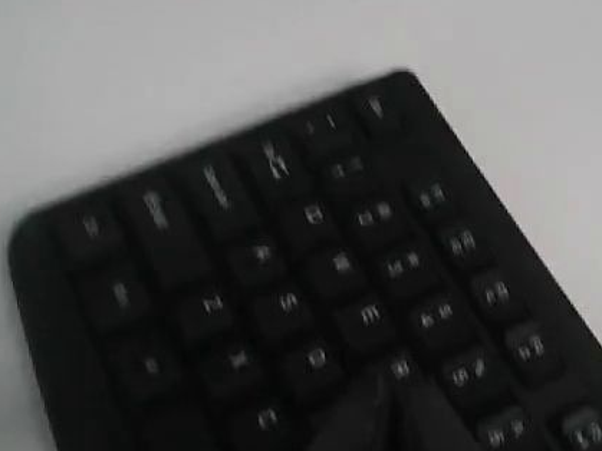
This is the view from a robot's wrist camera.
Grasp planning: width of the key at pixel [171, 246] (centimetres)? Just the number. 1.5
